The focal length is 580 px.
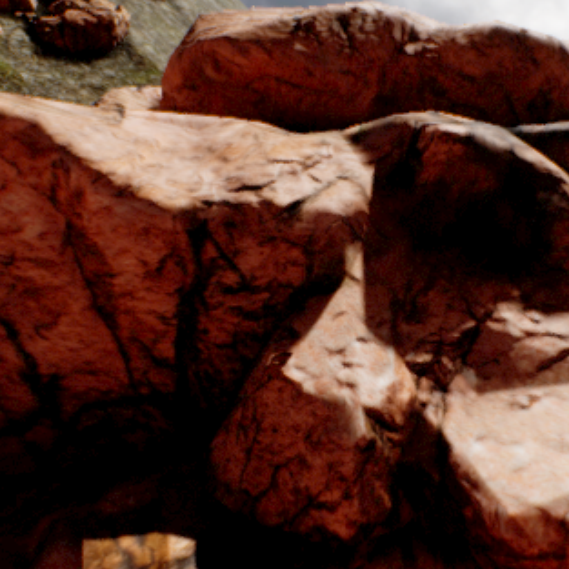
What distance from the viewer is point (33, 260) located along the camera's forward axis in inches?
714

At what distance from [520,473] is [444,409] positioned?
2.70 m

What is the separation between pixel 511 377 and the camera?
1475 centimetres

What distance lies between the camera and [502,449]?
12618mm

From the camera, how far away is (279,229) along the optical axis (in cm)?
1715

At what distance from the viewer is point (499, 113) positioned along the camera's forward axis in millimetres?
22971

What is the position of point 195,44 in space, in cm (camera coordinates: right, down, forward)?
(-387, -1085, 2709)

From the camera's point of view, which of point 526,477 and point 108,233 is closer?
point 526,477

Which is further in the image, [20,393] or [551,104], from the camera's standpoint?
[551,104]

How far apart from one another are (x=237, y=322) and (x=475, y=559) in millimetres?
8754

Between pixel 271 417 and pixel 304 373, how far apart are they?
1322 mm

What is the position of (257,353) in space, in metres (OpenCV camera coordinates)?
(-0.71, 1.99, 17.06)

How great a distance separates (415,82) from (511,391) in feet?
47.4

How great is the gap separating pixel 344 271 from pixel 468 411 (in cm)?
522

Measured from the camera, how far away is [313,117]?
82.9 ft

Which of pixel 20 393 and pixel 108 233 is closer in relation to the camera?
pixel 108 233

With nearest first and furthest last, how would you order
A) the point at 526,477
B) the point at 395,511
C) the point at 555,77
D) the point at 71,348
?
the point at 526,477 < the point at 395,511 < the point at 71,348 < the point at 555,77

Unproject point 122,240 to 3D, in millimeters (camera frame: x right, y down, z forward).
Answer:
(-4433, -1231, 17126)

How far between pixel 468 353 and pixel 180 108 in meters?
19.7

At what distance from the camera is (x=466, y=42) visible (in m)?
23.2

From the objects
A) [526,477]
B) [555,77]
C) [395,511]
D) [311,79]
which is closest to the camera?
[526,477]

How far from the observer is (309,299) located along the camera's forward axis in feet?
54.8

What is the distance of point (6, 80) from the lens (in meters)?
50.7
